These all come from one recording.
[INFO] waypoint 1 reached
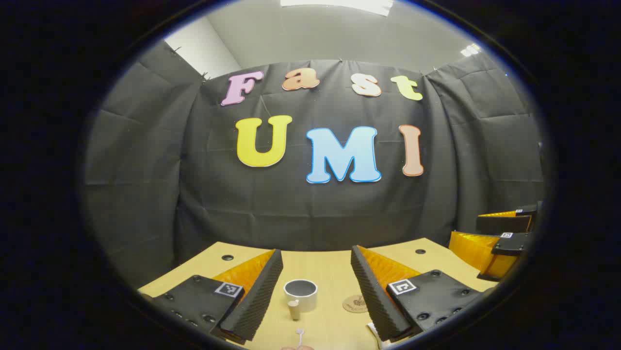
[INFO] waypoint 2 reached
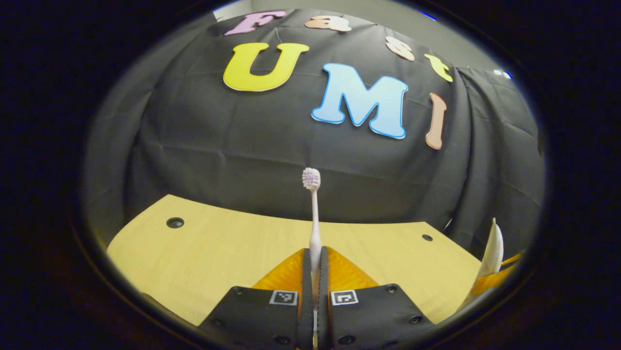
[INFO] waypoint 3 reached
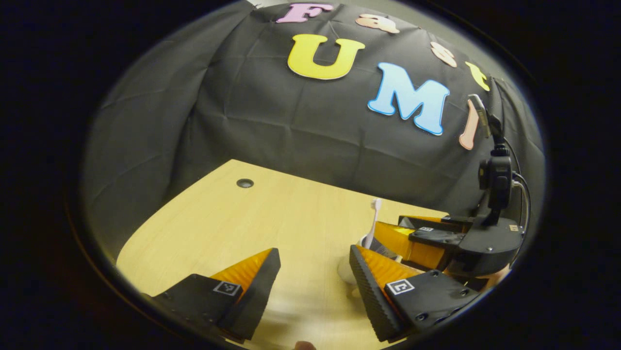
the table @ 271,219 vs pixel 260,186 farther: pixel 260,186
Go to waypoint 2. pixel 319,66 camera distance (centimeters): 45.3
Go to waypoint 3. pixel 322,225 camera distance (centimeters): 41.0
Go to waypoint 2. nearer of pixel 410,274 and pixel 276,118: pixel 410,274
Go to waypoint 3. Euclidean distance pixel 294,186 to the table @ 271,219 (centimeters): 20.5
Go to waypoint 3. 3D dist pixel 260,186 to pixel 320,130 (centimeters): 35.0
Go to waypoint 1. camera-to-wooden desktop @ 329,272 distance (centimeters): 48.1
